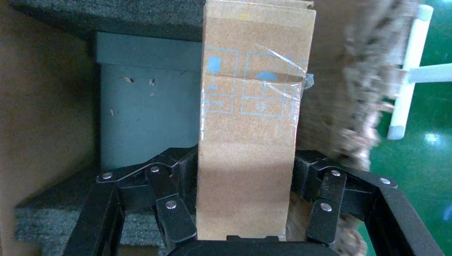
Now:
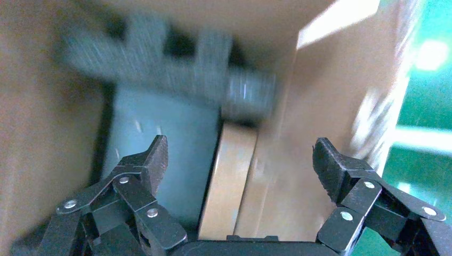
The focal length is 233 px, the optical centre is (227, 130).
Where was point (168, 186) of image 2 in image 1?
[170, 138]
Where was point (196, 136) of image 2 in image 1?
[188, 81]
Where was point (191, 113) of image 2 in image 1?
[179, 57]
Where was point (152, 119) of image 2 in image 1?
[140, 71]
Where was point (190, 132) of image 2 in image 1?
[182, 78]
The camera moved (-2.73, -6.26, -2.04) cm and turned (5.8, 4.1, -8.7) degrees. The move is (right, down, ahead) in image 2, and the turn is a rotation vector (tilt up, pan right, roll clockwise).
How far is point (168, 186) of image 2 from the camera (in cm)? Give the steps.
Match in image 1: (170, 138)
Lens distortion: small
With the camera's turn undone = (170, 138) rotated by (-5.8, -4.1, 8.7) degrees = (149, 152)
Parallax in y = 152 - 186 = -34 px
Pixels from centre = 152 - 130 = 22 px
Depth = (focal length * move down - pixels from centre * move ahead) / parallax = (233 * (-6.26) - 22 * (-2.04)) / (-34) = (-1458.58 - (-44.88)) / (-34) = -1413.7 / (-34) = 41.6 cm
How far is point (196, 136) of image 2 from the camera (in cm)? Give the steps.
Match in image 1: (188, 81)
Lens distortion: small
With the camera's turn undone = (188, 81) rotated by (-5.8, -4.1, 8.7) degrees = (178, 98)
Parallax in y = 98 - 136 = -38 px
Pixels from centre = 98 - 130 = -32 px
Depth = (focal length * move down - pixels from centre * move ahead) / parallax = (233 * (-6.26) - (-32) * (-2.04)) / (-38) = (-1458.58 - 65.28) / (-38) = -1523.86 / (-38) = 40.1 cm
